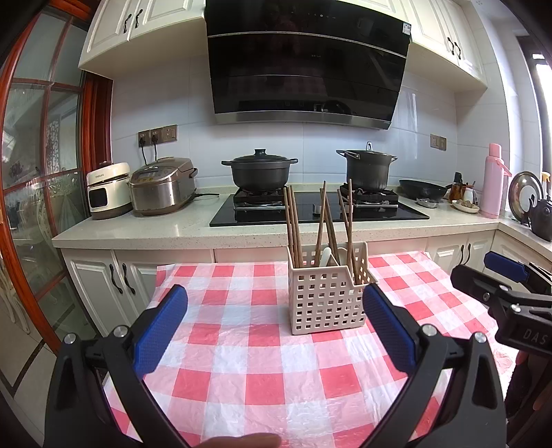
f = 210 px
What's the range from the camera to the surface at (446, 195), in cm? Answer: 101.4 centimeters.
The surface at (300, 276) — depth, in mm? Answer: 304 millimeters.
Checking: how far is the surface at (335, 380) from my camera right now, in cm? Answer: 25.0 centimeters.
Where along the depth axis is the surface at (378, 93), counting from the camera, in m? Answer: 0.800 meters.
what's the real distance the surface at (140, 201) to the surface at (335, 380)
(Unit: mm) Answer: 846 millimeters.
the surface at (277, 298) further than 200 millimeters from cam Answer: Yes.
